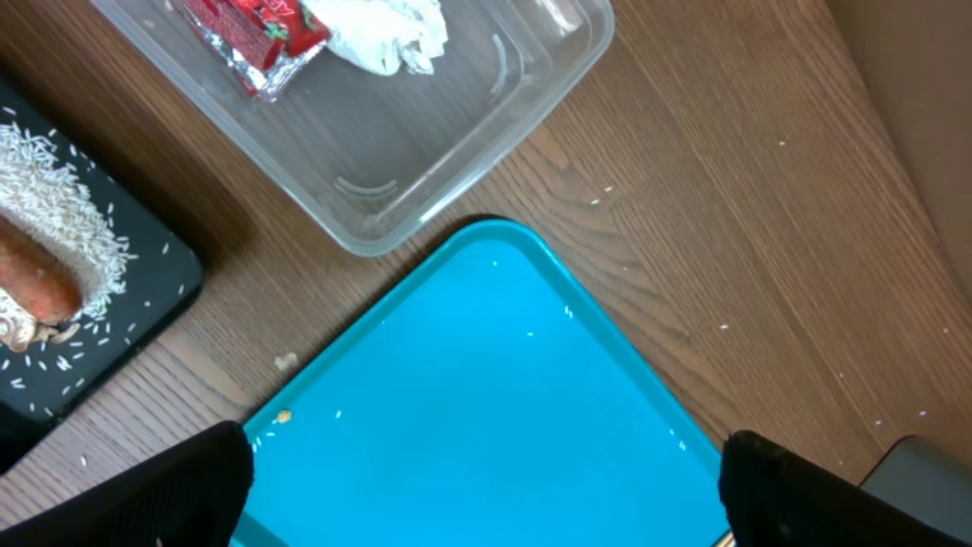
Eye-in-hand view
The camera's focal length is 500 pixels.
- Sideways move to line up with the white napkin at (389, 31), please.
- 56 millimetres left.
- Sideways move to line up with the black tray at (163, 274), please.
- 198 millimetres left.
- How far above or below the gripper's pointing line does the white napkin sit in the in-hand camera?
- 74 millimetres up.
- how far is the carrot off the gripper centerline, left or right?
- 255 millimetres left.
- how far do I still have to push forward to be even with the white napkin
- 239 millimetres.
